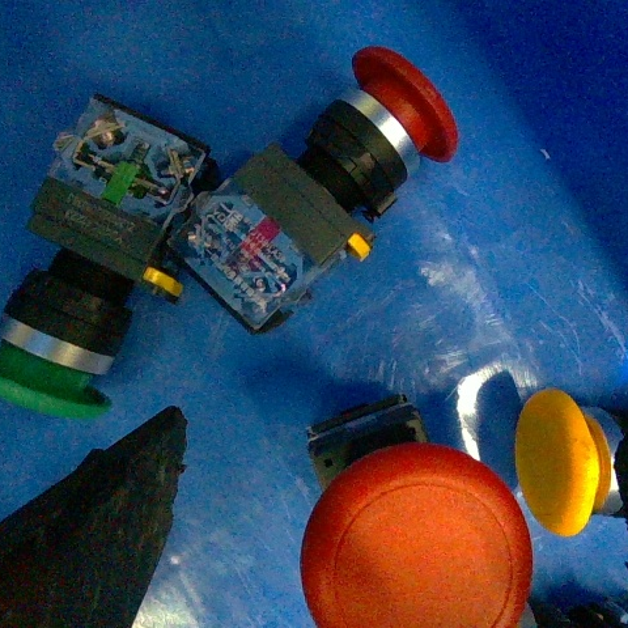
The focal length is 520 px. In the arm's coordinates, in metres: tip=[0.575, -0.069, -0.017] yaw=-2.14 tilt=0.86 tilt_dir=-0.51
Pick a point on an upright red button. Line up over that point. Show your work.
Upright red button: pixel (418, 543)
Spot straight below the gripper: (393, 446)
Gap right in the image ≈ 0.003 m
Gap up in the image ≈ -0.019 m
Image right, in the arm's axes = (cos(yaw), sin(yaw)) = (cos(-2.14), sin(-2.14)) = (-0.539, -0.842)
Image up, in the arm's axes = (-sin(yaw), cos(yaw)) = (0.842, -0.539)
Move = gap right × image right + gap up × image up = 0.003 × (-0.539, -0.842) + (-0.019) × (0.842, -0.539) = (-0.018, 0.008) m
New position = tip + move = (0.575, -0.069) + (-0.018, 0.008) = (0.557, -0.061) m
Length of the move = √((-0.018)² + 0.008²) = 0.01970 m
Already lined up (within 0.02 m)? 0.01970 < 0.02, so yes
